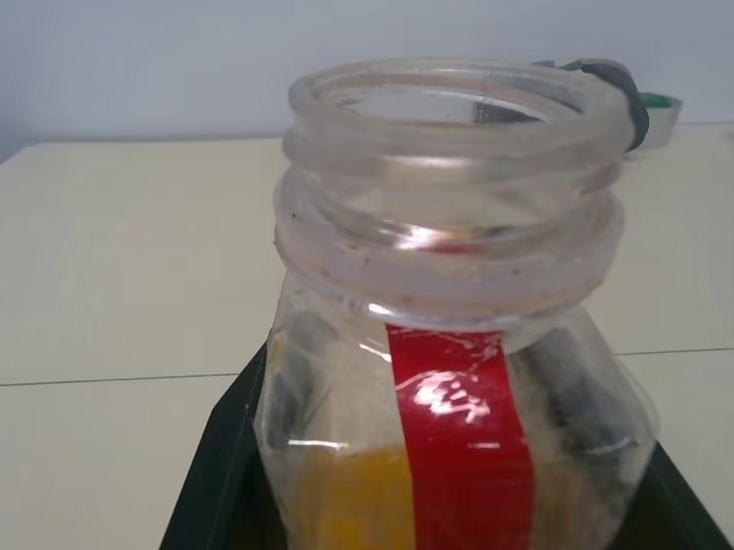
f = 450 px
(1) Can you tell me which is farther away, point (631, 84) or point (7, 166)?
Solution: Point (7, 166).
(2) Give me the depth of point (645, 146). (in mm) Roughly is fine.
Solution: 491 mm.
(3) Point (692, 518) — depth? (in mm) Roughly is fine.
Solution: 61 mm.
